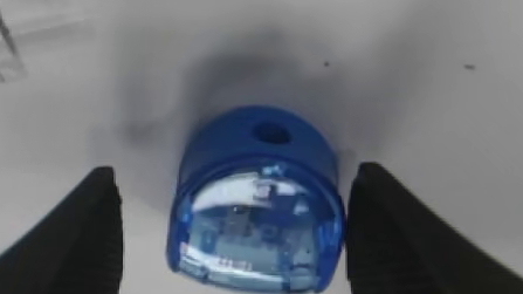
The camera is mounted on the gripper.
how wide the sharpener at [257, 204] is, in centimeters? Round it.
3cm
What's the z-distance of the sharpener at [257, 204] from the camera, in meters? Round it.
0.11m
